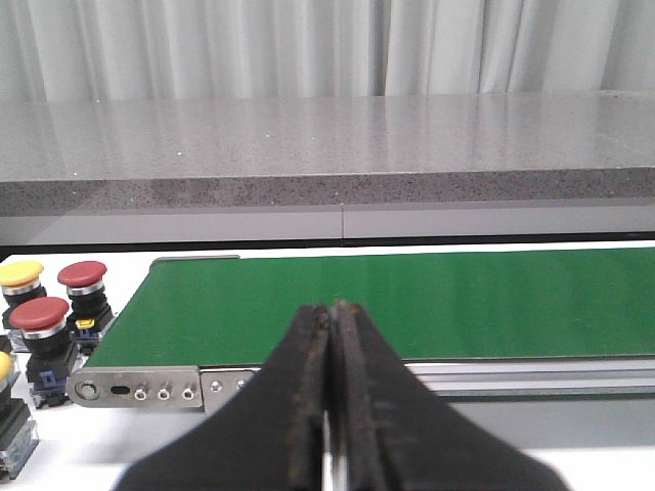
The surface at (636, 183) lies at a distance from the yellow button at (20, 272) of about 64 cm.
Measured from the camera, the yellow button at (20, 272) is 42 cm away.
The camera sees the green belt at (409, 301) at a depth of 38 cm.
